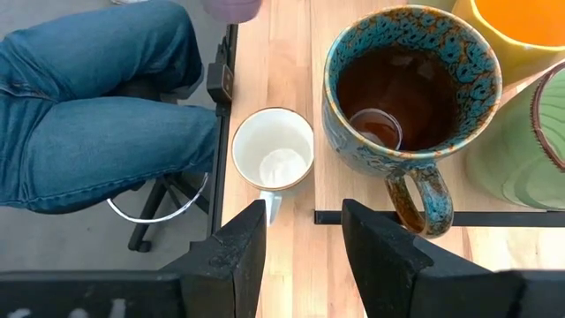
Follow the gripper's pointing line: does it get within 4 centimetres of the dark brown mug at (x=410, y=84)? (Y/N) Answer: N.
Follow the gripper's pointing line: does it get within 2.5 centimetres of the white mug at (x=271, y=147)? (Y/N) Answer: N.
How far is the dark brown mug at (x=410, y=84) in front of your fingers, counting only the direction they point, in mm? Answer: That'd be 133 millimetres.
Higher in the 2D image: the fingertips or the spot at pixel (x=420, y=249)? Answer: The fingertips are higher in the 2D image.
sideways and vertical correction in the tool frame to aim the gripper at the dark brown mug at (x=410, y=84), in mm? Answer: The gripper should go 91 millimetres right and 33 millimetres up.
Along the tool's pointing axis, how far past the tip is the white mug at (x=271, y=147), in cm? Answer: Approx. 20.5 centimetres.
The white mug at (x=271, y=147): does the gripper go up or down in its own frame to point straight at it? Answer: In the gripper frame, the vertical direction toward the white mug at (x=271, y=147) is down.
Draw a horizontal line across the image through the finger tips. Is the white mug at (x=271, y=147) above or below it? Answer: In the image, the white mug at (x=271, y=147) is above the finger tips.
